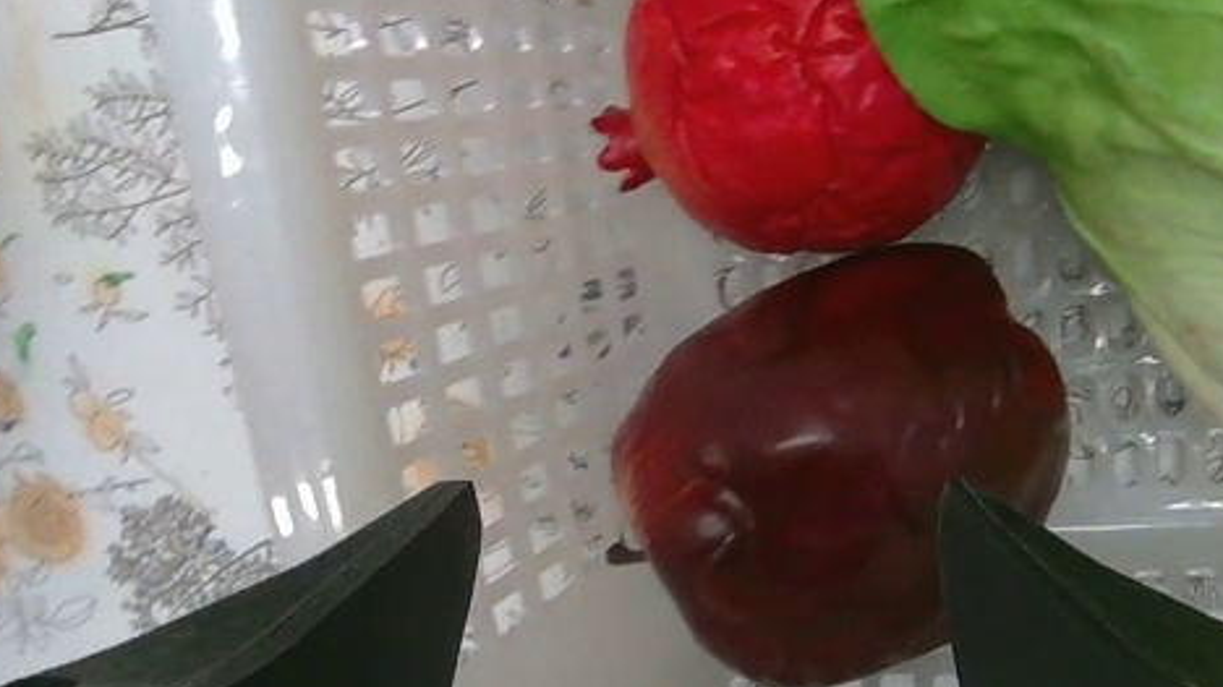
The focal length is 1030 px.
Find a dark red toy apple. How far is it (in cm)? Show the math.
Position in the image: (793, 445)
Edges: (665, 581), (1045, 350)
Span in the image = √((1045 − 665)² + (581 − 350)²) = 445 px
Real span ≈ 7.8 cm
Distance = focal length × real span / span in the image = 1030 × 7.8 / 445 = 18.1 cm
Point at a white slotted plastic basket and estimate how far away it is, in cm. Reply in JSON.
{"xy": [390, 1], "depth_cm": 16.7}
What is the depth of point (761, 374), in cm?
17.5
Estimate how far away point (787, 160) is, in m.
0.165
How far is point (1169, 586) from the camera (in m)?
0.219
